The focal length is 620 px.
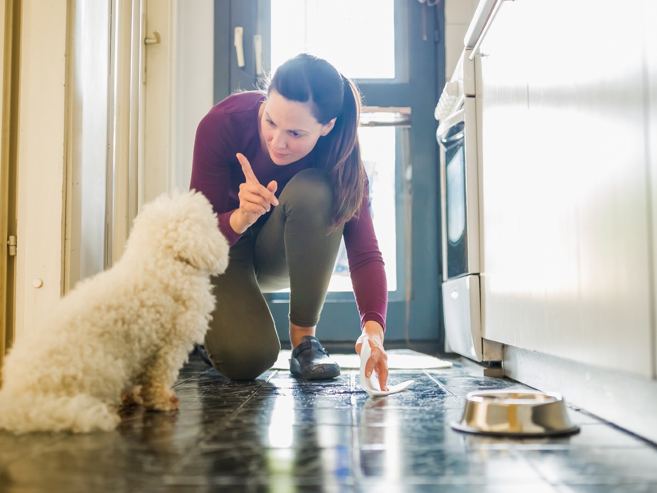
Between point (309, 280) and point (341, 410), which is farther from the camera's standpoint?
point (309, 280)

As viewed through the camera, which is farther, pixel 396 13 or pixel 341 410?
pixel 396 13

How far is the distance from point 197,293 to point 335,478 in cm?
50

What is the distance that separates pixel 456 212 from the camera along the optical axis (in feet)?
7.61

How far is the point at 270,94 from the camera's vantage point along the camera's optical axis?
5.37ft

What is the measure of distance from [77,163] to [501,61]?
47.4 inches

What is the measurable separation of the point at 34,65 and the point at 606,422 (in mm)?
1637

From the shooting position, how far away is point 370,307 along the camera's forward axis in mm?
1641

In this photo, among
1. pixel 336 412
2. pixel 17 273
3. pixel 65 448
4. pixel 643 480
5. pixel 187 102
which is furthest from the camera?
pixel 187 102

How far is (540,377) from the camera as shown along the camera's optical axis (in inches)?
61.2

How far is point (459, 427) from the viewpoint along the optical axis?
3.38 ft

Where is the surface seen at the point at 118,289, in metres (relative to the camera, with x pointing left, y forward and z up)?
(0.36, 1.07, -0.07)

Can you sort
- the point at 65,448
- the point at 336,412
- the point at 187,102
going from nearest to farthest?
the point at 65,448 → the point at 336,412 → the point at 187,102

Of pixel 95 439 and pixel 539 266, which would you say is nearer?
pixel 95 439

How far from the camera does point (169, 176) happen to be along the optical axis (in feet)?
8.88

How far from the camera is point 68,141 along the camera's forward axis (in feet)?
5.60

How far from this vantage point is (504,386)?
1672 millimetres

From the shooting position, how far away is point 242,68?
9.73 ft

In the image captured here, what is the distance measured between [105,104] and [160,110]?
0.65 meters

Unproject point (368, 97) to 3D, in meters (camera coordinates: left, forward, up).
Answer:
(-0.20, 3.02, 0.73)

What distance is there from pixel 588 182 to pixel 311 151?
100 centimetres

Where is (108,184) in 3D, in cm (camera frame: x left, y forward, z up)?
(74, 209, 21)

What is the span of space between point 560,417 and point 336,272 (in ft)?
6.56
